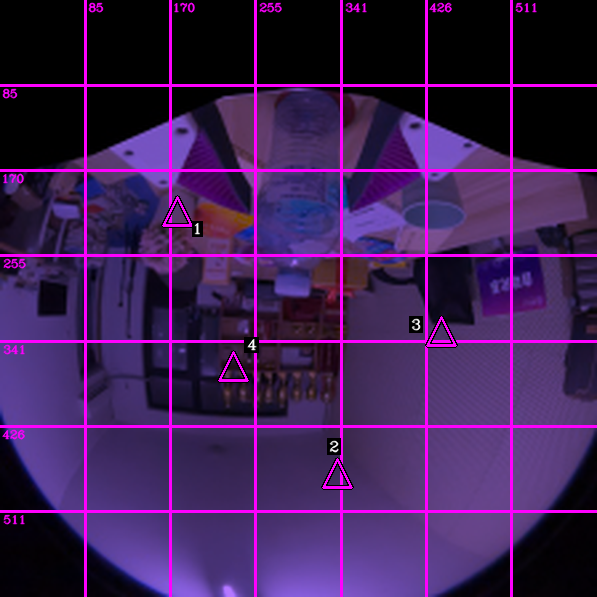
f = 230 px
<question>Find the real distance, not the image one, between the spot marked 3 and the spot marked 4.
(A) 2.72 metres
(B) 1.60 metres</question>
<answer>(A) 2.72 metres</answer>
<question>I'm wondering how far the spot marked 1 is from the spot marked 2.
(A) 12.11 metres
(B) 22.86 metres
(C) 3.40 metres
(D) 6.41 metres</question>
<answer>(C) 3.40 metres</answer>
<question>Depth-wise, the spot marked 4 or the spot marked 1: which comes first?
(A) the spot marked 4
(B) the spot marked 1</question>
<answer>(B) the spot marked 1</answer>
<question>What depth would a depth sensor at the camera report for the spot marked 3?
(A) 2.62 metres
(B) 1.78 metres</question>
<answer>(B) 1.78 metres</answer>
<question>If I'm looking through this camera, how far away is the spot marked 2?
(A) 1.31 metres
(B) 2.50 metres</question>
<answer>(B) 2.50 metres</answer>
